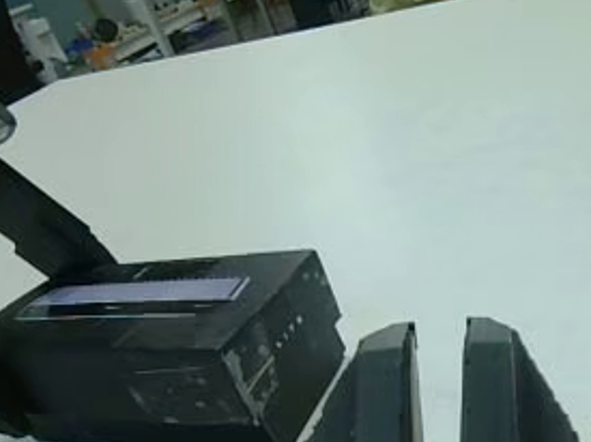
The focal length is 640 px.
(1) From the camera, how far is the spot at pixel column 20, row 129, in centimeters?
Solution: 78.7 centimeters
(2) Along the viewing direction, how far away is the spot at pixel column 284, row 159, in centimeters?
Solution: 42.5 centimeters
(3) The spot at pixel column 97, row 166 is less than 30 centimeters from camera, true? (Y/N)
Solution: N
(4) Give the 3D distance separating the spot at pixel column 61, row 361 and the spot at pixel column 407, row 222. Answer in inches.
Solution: 6.0 inches
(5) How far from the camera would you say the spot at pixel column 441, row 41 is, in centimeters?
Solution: 54.8 centimeters
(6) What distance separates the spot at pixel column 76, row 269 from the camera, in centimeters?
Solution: 26.0 centimeters
